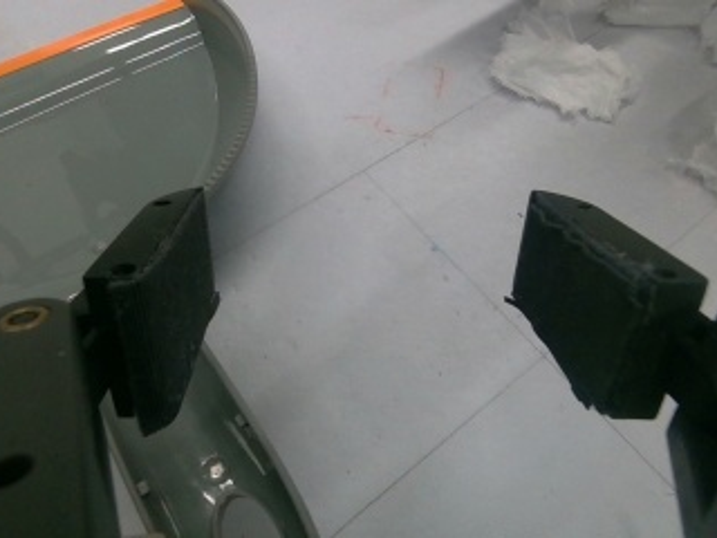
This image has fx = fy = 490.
**Question:** Checking: how far is the dustpan @ (30, 189) from my camera right now in cm?
**Answer:** 17.8 cm

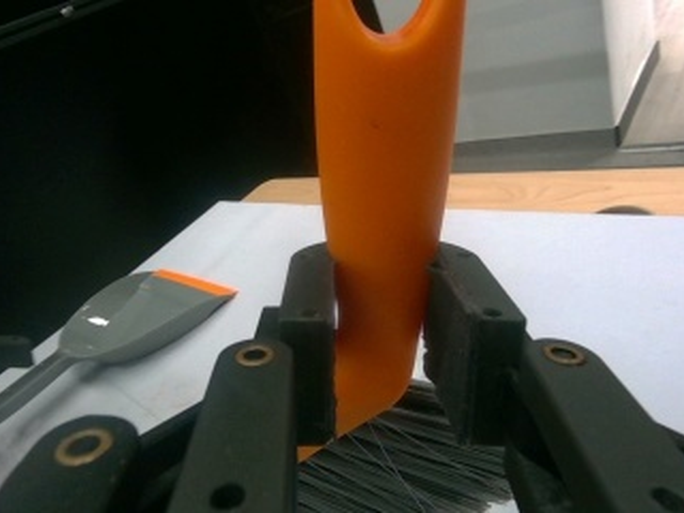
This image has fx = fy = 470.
**Question:** Checking: how far is the handle @ (383, 161) from my camera right now in cm?
**Answer:** 8.2 cm

